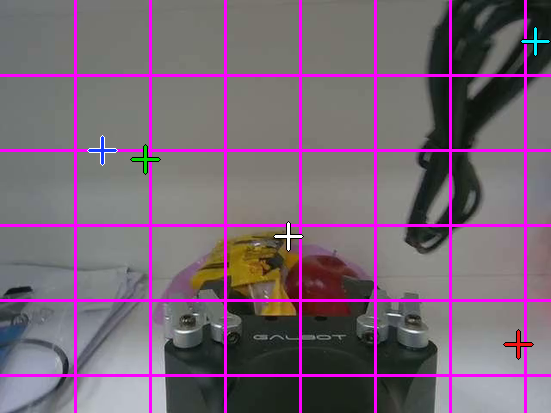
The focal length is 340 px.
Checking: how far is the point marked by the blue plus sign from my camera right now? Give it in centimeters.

About 40.6 cm

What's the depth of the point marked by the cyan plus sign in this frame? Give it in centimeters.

About 10.8 cm

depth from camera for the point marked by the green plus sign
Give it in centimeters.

About 40.8 cm

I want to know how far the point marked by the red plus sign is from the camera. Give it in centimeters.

About 33.5 cm

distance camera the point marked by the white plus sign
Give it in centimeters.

About 41.1 cm

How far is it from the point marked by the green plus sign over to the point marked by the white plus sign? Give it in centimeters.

About 19.7 cm

